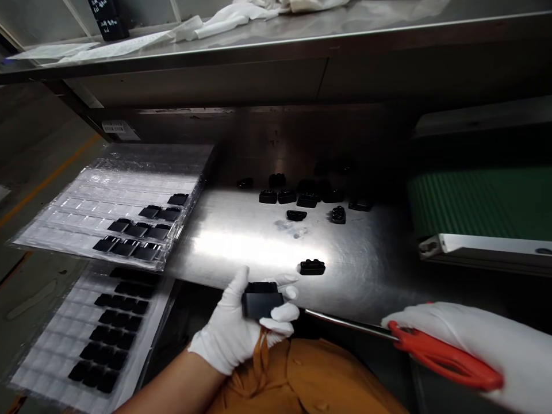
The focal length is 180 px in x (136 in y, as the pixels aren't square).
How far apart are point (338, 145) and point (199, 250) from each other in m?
0.62

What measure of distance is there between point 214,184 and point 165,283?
1.817ft

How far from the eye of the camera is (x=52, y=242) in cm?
35.9

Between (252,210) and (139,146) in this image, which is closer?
(252,210)

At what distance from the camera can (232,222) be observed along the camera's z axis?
51.7 cm

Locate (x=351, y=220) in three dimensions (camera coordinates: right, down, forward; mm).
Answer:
(194, 50, 557)

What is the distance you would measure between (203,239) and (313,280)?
0.30 meters

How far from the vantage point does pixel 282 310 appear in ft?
0.72

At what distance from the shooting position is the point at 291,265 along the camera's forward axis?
0.46 meters

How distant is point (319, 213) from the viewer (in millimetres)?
565

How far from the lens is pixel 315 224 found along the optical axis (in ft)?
1.77

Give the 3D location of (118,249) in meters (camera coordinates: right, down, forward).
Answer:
(-0.364, 0.133, 0.351)

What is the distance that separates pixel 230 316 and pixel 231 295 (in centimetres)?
3.0

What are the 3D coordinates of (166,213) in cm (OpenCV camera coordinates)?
(-28.6, 2.4, 43.2)

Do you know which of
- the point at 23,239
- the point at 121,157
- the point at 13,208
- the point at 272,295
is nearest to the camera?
the point at 272,295

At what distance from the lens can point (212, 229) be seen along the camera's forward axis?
50.1cm

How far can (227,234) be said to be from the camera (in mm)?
493

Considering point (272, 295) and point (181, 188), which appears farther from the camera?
point (181, 188)

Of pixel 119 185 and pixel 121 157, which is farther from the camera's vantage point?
pixel 121 157

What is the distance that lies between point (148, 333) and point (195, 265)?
480mm

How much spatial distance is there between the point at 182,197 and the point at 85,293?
78.4 centimetres

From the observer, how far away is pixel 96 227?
0.40m

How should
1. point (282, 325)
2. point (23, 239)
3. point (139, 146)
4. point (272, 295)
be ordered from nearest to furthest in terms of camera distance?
point (282, 325), point (272, 295), point (23, 239), point (139, 146)
